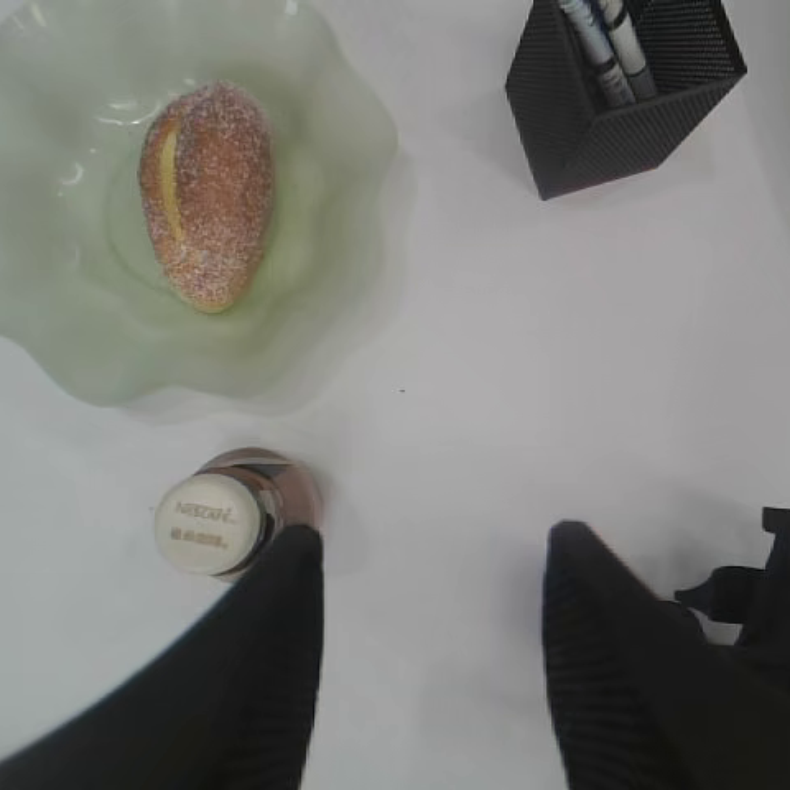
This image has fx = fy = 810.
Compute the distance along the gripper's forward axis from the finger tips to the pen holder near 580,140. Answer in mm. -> 285 mm or so.
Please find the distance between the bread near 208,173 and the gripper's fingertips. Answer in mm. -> Approximately 302 mm.
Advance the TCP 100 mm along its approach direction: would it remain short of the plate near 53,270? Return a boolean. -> True
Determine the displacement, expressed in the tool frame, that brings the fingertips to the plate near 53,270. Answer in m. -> Go 0.190 m left, 0.029 m down and 0.301 m forward.
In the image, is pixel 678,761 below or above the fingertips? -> Pixel 678,761 appears below the fingertips in the image.
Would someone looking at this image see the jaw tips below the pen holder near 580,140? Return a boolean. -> True.
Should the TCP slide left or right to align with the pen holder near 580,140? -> The answer is right.
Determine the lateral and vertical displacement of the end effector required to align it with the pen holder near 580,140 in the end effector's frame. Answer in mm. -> Shift 70 mm right and 37 mm up.
